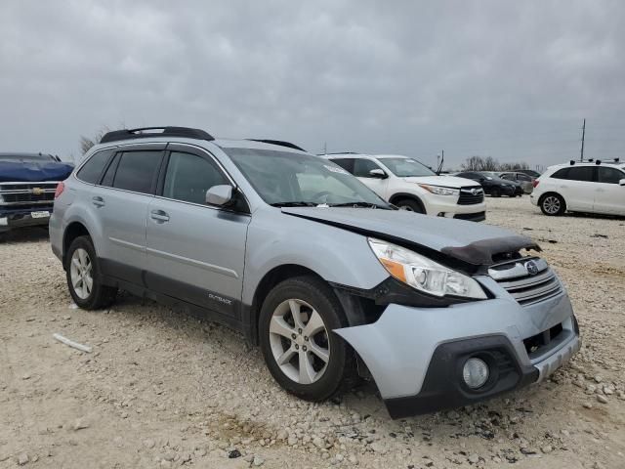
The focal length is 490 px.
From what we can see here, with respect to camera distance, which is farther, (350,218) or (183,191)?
(183,191)

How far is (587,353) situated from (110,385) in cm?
343

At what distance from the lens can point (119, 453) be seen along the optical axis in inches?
97.4

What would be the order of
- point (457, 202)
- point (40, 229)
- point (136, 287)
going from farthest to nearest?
point (40, 229)
point (457, 202)
point (136, 287)

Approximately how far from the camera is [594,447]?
253 cm

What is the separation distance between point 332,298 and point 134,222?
7.03 feet

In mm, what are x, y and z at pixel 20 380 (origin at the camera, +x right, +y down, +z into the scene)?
(-1954, 979, 3273)

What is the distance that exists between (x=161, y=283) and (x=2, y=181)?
266 inches

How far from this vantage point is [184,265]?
11.8 ft

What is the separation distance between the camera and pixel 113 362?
3.59 meters

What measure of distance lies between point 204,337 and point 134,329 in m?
0.69

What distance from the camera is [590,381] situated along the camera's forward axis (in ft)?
10.6

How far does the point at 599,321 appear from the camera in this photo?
14.3ft

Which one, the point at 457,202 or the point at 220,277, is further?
the point at 457,202

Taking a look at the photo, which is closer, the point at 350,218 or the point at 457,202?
the point at 350,218

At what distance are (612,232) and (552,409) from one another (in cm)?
925

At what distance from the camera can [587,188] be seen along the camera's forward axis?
13695mm

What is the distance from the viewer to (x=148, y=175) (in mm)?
4160

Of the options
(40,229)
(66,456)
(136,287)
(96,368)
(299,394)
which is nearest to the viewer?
(66,456)

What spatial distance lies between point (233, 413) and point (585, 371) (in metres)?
2.41

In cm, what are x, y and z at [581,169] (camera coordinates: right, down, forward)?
(767, -185, 1392)

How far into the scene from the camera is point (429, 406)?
239 cm

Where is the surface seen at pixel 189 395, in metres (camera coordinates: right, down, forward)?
(-0.78, 1.02, 3.11)
